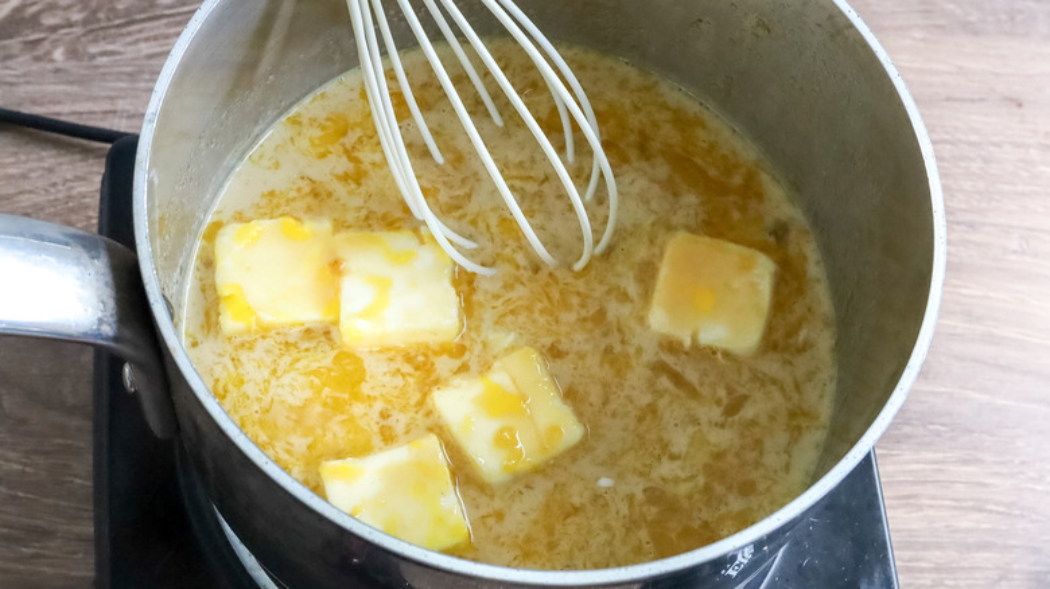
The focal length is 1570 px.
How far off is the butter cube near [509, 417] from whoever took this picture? 16.2 in
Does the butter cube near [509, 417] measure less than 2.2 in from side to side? yes
